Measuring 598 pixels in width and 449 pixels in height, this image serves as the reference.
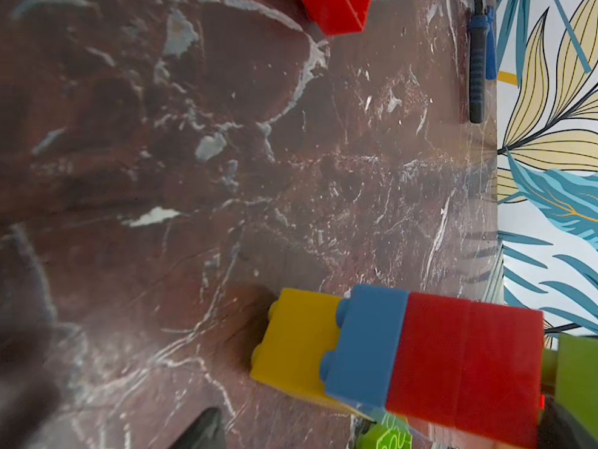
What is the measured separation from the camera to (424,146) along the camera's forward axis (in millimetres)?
316

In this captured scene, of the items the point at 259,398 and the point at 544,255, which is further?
the point at 544,255

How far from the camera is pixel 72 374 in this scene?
11.2 cm

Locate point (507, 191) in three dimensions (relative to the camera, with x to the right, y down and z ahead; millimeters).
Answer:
(391, -57, 700)

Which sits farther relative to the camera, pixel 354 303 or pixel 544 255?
pixel 544 255

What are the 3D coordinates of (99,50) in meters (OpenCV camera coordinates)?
(-0.047, -0.040, 0.108)

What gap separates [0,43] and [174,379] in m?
0.091

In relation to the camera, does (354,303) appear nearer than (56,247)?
No

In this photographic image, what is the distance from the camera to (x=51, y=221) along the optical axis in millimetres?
104

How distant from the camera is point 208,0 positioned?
13.2 cm

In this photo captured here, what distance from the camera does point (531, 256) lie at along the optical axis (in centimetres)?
71.7

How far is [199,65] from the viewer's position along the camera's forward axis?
0.432 ft

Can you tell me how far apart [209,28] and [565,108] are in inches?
26.51

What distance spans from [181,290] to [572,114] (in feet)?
2.283

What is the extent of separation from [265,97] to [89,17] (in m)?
0.063

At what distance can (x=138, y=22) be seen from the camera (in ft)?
0.377

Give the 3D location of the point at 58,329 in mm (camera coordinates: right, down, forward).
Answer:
(-53, 22, 108)

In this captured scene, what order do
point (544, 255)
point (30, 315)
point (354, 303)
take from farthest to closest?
1. point (544, 255)
2. point (354, 303)
3. point (30, 315)

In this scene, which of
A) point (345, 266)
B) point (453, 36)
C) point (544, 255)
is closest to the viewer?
point (345, 266)

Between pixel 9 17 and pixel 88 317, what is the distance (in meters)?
0.064

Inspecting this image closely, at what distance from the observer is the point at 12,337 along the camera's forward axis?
0.101m

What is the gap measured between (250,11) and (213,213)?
0.226 feet

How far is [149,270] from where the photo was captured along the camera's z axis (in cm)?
12.5
